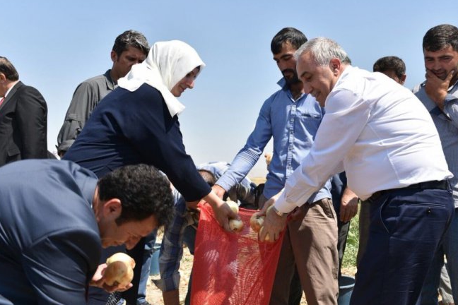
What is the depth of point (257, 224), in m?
3.586
